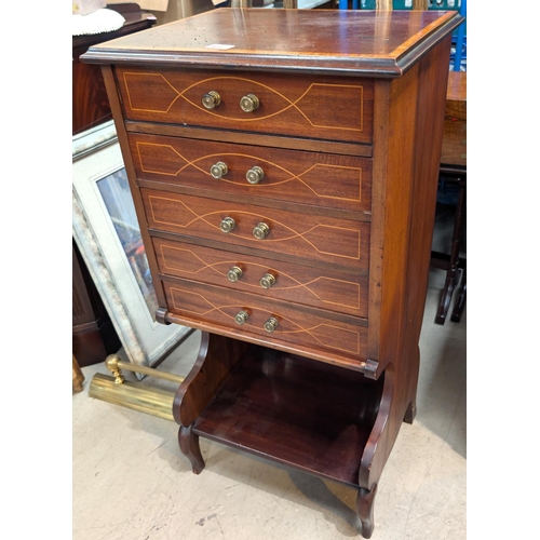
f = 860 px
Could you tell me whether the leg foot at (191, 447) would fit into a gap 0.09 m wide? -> Yes.
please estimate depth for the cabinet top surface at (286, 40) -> Approx. 1.41 m.
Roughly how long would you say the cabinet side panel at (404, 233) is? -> Approx. 0.78 m.
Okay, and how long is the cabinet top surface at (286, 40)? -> Approx. 0.62 m.
